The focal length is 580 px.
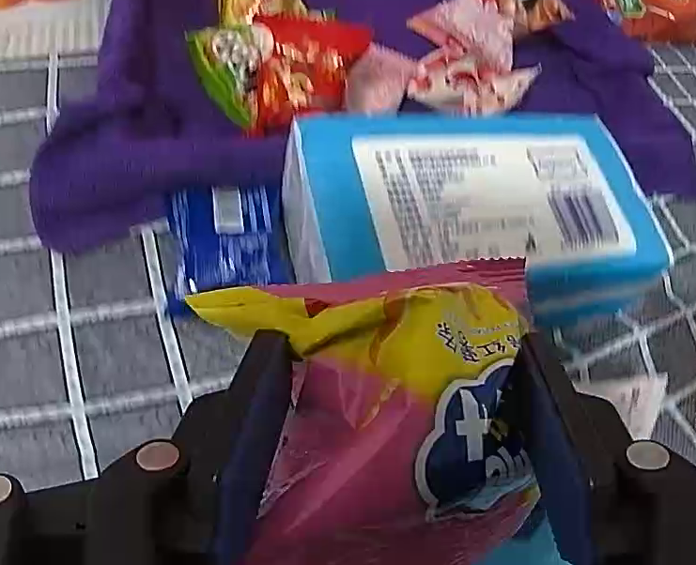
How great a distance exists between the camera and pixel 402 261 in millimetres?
198

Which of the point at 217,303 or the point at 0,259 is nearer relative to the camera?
the point at 217,303

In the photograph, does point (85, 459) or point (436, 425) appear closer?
point (436, 425)

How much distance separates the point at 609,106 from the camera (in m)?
0.350

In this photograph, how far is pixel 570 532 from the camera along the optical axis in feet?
0.244

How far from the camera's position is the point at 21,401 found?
0.196 meters

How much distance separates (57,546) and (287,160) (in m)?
0.186

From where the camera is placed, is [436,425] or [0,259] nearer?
[436,425]

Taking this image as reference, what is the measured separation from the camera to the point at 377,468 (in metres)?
0.097

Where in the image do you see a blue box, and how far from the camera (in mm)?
(466, 204), 215 mm

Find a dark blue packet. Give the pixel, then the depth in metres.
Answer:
(222, 231), 0.235 metres

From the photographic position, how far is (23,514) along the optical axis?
71mm

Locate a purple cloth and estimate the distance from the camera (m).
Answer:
[148, 71], 0.264 m

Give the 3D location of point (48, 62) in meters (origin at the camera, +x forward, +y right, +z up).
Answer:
(0.279, -0.174, 0.117)

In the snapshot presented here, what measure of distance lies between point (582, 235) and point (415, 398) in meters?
0.151

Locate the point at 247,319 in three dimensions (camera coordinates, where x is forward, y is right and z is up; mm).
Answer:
(128, -22, -9)

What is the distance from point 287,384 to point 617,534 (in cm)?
6.6

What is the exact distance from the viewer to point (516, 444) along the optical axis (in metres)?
0.105

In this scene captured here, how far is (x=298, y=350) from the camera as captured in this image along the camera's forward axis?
11.7 centimetres

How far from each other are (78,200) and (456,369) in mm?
184
